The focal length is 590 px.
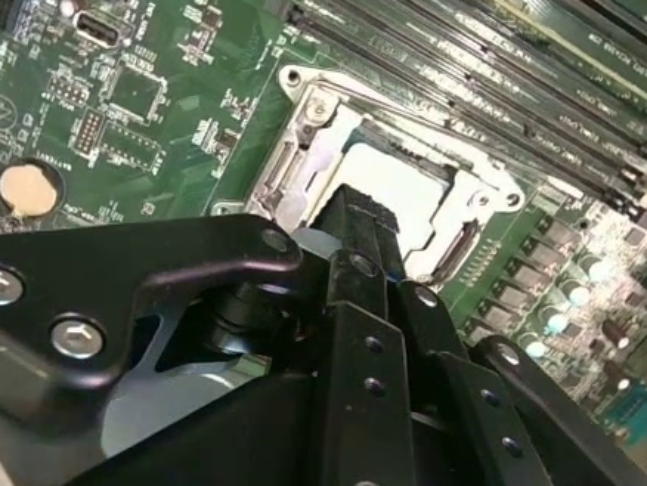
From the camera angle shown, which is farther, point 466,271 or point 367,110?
point 466,271

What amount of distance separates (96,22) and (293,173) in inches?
3.16

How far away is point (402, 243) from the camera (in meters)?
0.225

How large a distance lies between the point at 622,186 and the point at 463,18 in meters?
0.088

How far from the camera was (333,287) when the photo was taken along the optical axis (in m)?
0.114

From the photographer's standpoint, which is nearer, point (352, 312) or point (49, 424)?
point (49, 424)

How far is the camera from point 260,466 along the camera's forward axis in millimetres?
71

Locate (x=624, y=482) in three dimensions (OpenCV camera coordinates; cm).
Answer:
(5.0, 3.9, 9.5)

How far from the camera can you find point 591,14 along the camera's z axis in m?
0.197

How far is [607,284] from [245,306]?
19.0 centimetres

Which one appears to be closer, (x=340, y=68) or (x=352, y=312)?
(x=352, y=312)

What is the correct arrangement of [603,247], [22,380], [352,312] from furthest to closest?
[603,247]
[352,312]
[22,380]

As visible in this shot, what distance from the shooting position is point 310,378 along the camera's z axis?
0.090 meters

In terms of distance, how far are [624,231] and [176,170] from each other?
17.7cm

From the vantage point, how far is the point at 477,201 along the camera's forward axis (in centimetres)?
22.2

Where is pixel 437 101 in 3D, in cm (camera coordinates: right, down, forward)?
(4.0, -5.0, 20.8)

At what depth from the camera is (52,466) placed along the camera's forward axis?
66 mm

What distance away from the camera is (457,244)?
22.9 cm

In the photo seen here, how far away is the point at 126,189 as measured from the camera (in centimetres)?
21.9

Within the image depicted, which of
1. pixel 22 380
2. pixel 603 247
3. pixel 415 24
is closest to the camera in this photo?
pixel 22 380

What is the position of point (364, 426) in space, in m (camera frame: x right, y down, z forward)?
(0.005, 0.024, 0.075)

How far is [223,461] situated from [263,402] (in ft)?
0.044
